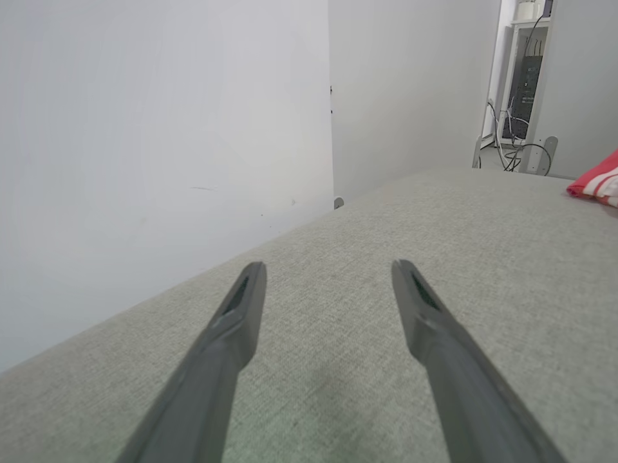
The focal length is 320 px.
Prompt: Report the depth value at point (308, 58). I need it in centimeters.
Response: That's 44.9 cm.

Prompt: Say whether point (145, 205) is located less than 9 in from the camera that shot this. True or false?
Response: false

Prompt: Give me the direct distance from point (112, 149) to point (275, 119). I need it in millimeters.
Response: The distance is about 206 mm.

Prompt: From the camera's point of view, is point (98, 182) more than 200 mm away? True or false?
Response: true

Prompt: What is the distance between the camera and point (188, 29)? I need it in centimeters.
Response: Looks like 32.8 cm.

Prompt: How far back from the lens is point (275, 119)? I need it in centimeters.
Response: About 43.9 cm from the camera.

